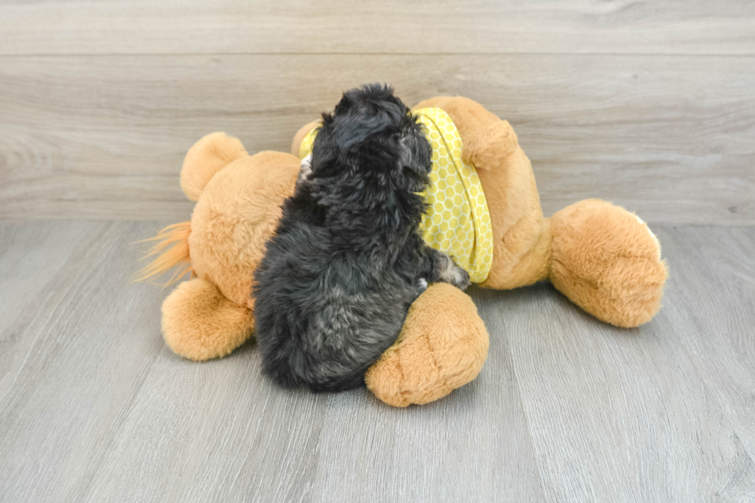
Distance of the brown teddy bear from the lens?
About 52.2 cm.

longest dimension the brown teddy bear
About 46.0 cm.

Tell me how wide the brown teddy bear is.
About 27.4 cm.

